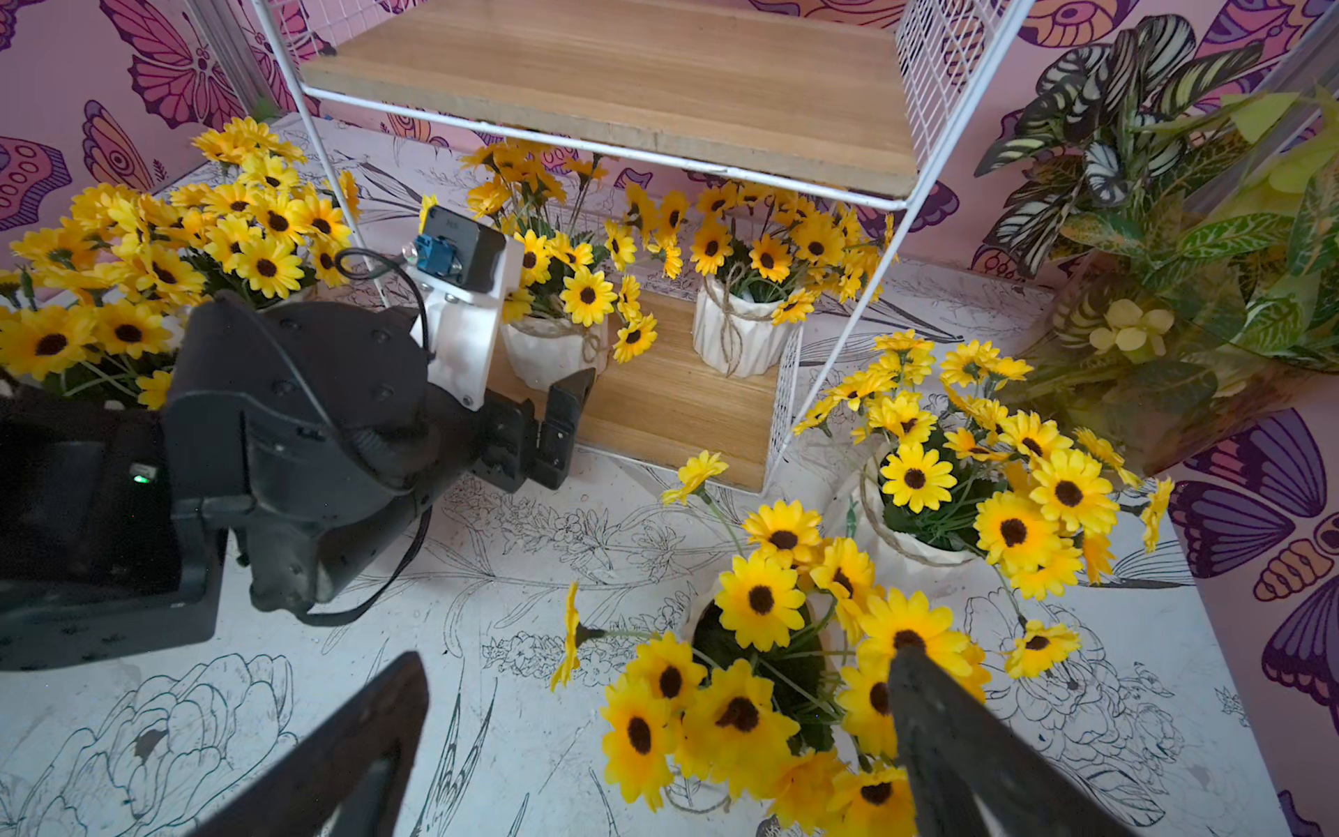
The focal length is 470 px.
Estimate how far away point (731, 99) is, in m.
0.226
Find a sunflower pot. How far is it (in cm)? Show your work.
Pixel: (736, 338)
Edge pixels: (694, 318), (783, 347)
Size in pixels = √((783 − 694)² + (347 − 318)²) = 94 px
Real size ≈ 8.6 cm
Distance = focal length × real size ÷ size in pixels = 470 × 8.6 ÷ 94 = 43.0 cm
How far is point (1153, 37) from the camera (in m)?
0.335
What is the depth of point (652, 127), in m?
0.205
